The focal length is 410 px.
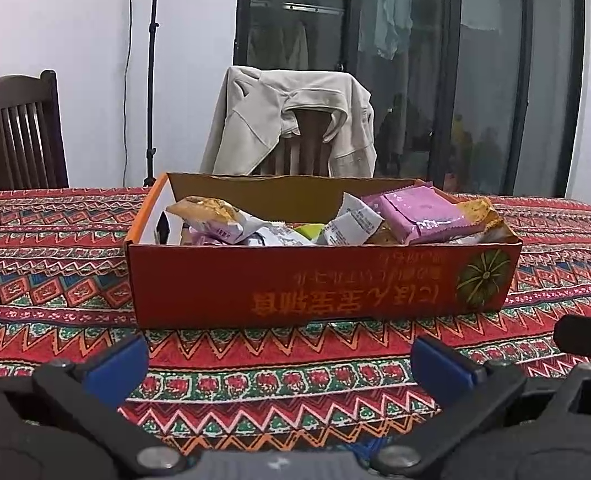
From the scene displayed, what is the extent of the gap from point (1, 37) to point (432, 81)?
212.5 centimetres

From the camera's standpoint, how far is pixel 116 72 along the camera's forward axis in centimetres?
151.1

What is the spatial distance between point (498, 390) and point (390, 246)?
22.5 centimetres

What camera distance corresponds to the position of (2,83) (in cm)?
66.8

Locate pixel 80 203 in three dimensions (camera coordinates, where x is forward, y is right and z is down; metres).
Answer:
(0.561, -0.325, -0.054)

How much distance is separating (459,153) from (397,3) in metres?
0.964

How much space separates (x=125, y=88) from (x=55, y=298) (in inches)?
57.10

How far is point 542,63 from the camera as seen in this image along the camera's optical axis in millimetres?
2192

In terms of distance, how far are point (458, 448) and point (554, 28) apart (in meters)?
3.070

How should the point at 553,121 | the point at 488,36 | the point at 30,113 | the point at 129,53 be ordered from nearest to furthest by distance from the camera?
the point at 30,113 → the point at 129,53 → the point at 488,36 → the point at 553,121

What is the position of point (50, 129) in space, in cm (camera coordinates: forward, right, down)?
(96.5, -67.6, -30.8)

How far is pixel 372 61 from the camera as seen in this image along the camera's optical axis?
6.962 feet

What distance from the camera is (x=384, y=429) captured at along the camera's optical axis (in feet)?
0.723

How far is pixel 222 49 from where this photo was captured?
1748 millimetres

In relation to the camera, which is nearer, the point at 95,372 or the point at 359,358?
the point at 95,372

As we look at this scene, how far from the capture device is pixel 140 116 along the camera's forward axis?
5.445ft

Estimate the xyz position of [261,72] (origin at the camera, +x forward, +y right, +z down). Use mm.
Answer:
(1259, -108, -543)

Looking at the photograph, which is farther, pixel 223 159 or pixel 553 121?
pixel 553 121

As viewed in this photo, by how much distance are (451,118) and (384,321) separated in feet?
7.050

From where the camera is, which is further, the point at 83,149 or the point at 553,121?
the point at 553,121

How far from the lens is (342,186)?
512 millimetres

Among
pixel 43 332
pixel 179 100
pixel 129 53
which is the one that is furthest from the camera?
pixel 179 100

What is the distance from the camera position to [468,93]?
7.196 ft
